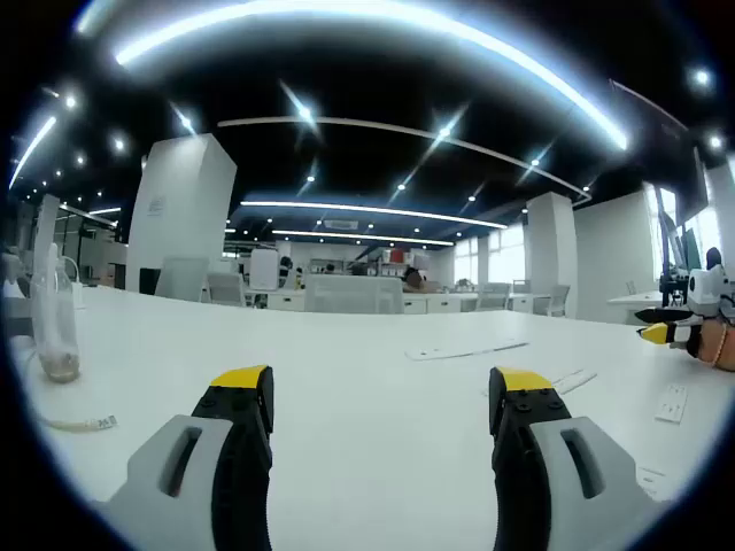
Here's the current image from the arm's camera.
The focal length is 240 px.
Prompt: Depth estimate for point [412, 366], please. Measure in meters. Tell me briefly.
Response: About 0.38 m from the camera.

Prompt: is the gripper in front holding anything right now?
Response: no, there's nothing between its fingers.

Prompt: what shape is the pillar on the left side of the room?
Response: tall and boxy with flat sides

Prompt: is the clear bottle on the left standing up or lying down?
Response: it's standing upright.

